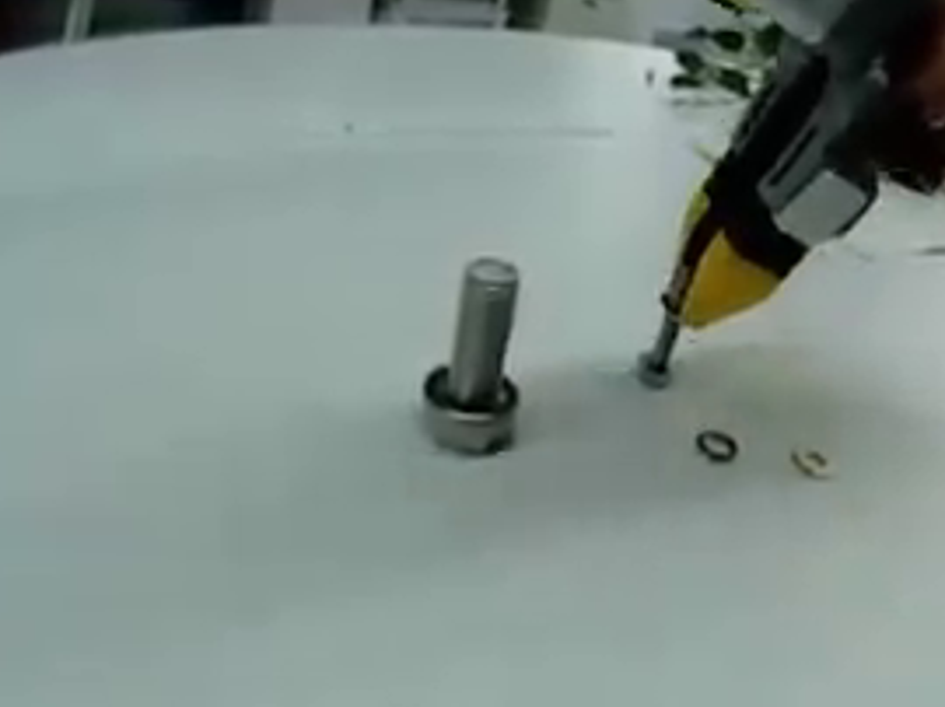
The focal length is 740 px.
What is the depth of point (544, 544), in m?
0.245
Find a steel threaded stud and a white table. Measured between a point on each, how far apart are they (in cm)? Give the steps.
Steel threaded stud: pixel (484, 341), depth: about 25.0 cm
White table: pixel (78, 418), depth: about 24.6 cm
Difference in the image plane: about 16.0 cm
Depth difference = 25.0 - 24.6 = 0.4 cm
Distance = sqrt(difference in the image plane^2 + depth difference^2) = sqrt(16.0^2 + 0.4^2) = 16.0 cm
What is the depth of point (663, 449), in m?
0.297
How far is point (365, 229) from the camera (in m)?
0.402
